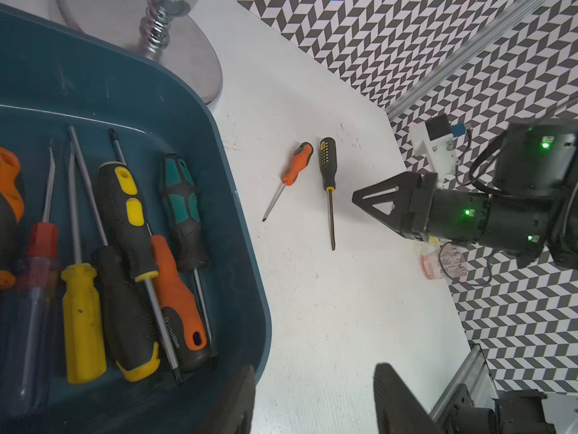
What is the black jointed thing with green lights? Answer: A robot arm.
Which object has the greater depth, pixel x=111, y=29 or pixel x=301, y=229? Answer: pixel x=301, y=229
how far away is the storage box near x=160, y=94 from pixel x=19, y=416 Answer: approx. 21.4 centimeters
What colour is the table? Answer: The table is white.
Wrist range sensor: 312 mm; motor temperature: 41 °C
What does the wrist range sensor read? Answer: The wrist range sensor reads 312 mm.
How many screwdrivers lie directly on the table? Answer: Two screwdrivers.
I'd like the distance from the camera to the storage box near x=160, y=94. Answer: approx. 21.6 centimeters
